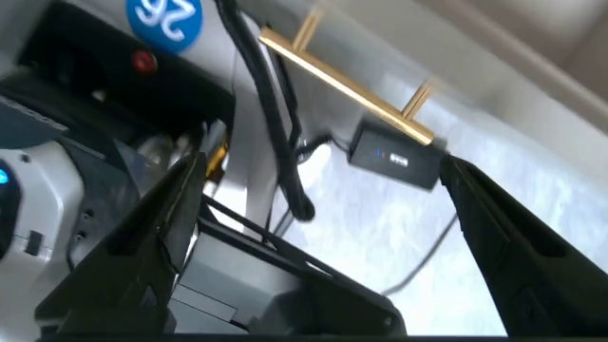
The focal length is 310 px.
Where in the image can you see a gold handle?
[347, 81]

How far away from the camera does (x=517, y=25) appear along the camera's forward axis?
26.9 centimetres

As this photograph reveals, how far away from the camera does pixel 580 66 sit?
9.84 inches

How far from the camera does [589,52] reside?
0.820 feet

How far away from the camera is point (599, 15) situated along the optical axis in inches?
10.10

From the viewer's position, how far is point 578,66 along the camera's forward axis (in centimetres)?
25.3
